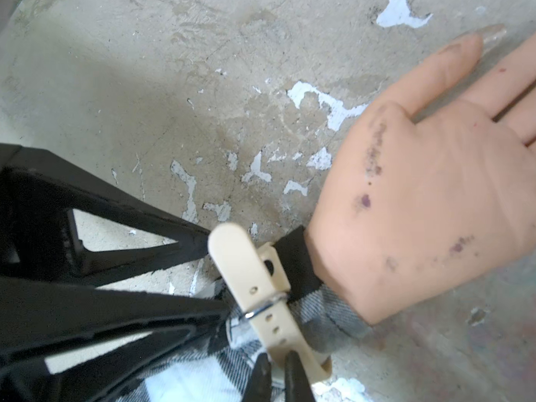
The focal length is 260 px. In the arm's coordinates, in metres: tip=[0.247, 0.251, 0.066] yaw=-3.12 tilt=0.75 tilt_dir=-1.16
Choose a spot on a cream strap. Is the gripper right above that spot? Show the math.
Cream strap: pixel (260, 290)
Spot straight below the gripper: (276, 367)
Offset right in the picture ≈ -0.002 m
Offset up in the picture ≈ 0.026 m
Picture right, in the arm's axes = (cos(yaw), sin(yaw)) = (cos(-3.12), sin(-3.12)) = (-1.000, -0.022)
Picture up, in the arm's axes = (-sin(yaw), cos(yaw)) = (0.022, -1.000)
Move = offset right × picture right + offset up × picture up = -0.002 × (-1.000, -0.022) + 0.026 × (0.022, -1.000) = (0.003, -0.026) m
Goal = tip + move = (0.247, 0.251) + (0.003, -0.026) = (0.250, 0.225) m
Length of the move = √(0.003² + (-0.026)²) = 0.026 m
Lined up (within 0.02 m)? 0.026 ≥ 0.02, so no
